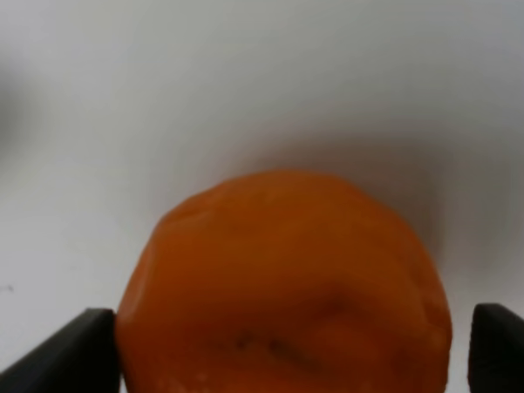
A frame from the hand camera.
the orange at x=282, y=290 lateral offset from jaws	left: 0.4 centimetres
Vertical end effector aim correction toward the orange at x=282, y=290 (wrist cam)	up
